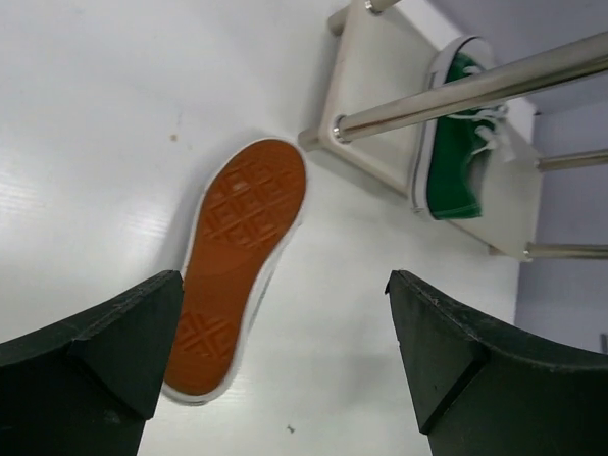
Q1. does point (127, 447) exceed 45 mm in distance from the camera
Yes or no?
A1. Yes.

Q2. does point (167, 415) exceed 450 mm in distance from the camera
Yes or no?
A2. No.

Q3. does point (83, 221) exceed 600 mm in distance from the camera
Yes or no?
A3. No.

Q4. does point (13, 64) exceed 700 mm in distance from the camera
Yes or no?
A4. No.

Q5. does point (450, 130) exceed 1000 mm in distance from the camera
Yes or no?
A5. No.

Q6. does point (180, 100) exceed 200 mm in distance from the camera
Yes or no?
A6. Yes.

